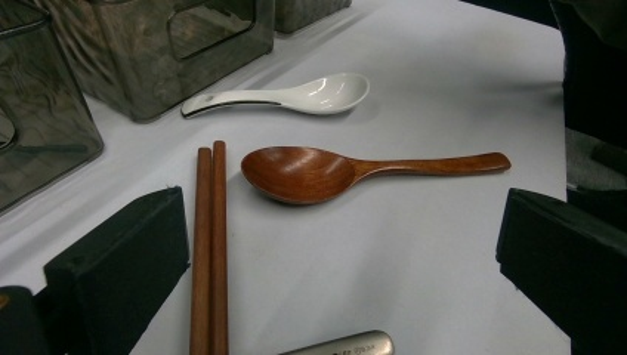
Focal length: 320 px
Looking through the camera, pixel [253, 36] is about 26 cm away.
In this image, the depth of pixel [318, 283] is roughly 16 cm.
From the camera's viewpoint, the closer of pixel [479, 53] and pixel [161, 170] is pixel [161, 170].
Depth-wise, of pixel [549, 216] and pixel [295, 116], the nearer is pixel [549, 216].
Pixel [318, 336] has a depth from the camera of 14 cm.
